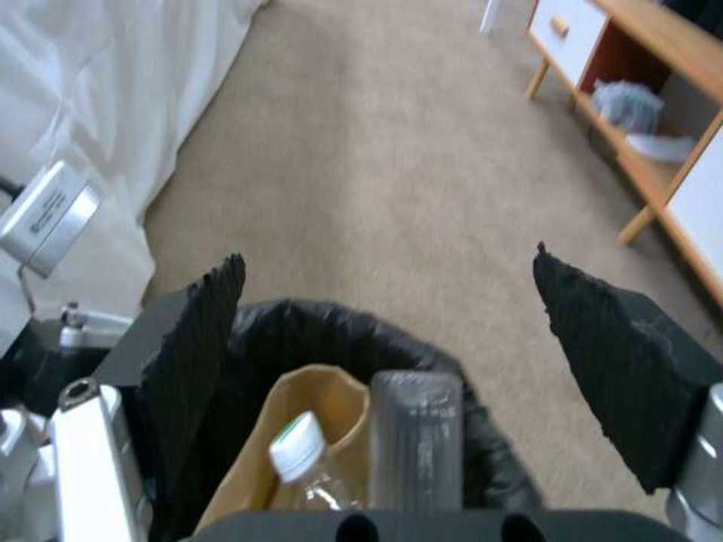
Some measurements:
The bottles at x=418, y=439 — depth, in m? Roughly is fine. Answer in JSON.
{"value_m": 0.17}

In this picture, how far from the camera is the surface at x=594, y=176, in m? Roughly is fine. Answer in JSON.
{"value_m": 1.30}

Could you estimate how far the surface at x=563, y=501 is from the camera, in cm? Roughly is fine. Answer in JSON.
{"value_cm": 61}

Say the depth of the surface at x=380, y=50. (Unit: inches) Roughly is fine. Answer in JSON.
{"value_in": 63}

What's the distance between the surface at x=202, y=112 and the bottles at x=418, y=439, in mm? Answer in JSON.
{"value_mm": 1083}

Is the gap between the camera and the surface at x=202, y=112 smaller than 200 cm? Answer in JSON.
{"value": true}

